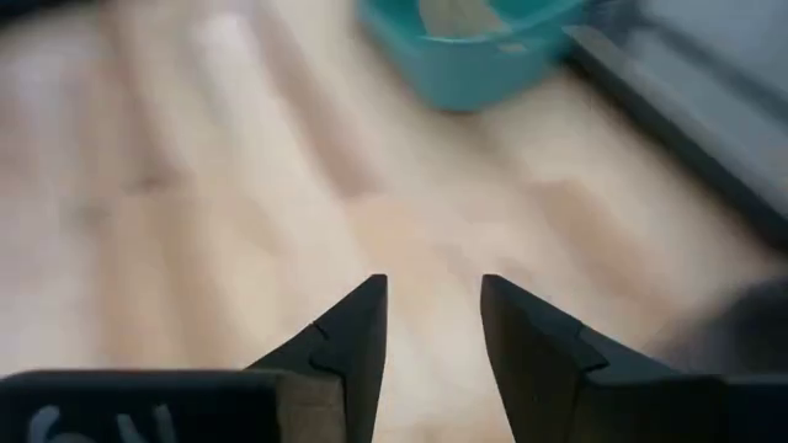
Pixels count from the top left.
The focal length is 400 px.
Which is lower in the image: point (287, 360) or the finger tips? point (287, 360)
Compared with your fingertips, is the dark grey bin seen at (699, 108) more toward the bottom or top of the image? top
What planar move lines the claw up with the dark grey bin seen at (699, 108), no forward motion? right: 22.9 cm, up: 3.0 cm
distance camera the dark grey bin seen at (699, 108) roughly 31.7 cm
